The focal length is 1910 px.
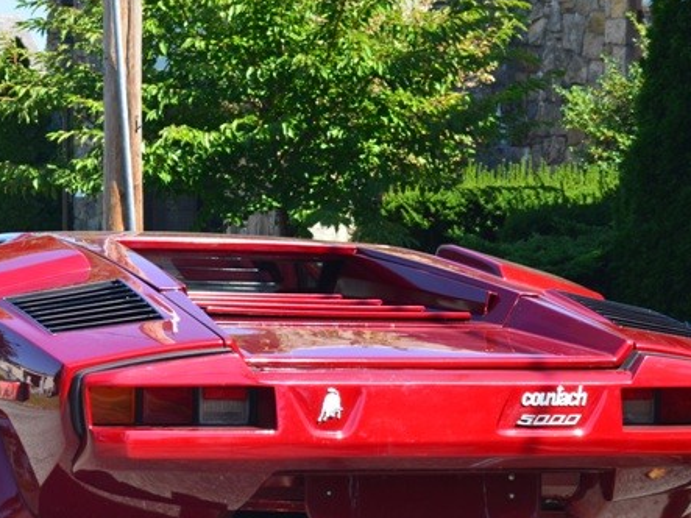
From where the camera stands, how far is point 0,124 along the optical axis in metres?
28.2

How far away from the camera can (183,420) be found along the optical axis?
15.5 feet

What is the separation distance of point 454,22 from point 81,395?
10354 mm

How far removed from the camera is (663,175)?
11.9 metres

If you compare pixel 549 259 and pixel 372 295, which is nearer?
pixel 372 295

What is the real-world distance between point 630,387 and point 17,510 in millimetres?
1648

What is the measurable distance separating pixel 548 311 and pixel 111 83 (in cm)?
703

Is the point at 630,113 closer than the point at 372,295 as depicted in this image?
No

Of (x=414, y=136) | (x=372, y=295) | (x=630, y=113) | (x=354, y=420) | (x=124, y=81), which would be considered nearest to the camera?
(x=354, y=420)

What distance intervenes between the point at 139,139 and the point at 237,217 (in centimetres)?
242

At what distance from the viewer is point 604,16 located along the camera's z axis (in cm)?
2011

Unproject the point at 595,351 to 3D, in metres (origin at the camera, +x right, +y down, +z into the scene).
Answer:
(0.69, 0.26, 5.27)

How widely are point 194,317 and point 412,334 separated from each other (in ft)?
2.50

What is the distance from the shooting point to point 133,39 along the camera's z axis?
40.4 feet

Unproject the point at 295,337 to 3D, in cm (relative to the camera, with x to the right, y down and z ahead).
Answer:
(-14, 21, 519)

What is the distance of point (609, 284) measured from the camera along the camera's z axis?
41.2ft

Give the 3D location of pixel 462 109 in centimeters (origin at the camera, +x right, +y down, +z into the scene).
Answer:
(90, -115, 1474)

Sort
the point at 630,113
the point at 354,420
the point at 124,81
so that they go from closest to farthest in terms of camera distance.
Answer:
the point at 354,420 < the point at 124,81 < the point at 630,113

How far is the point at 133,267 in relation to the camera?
558 cm

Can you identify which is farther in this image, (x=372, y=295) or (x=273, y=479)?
(x=372, y=295)

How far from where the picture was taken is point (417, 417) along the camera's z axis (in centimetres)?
481

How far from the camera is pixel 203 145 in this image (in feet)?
47.0

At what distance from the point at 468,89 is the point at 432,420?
16.3 m
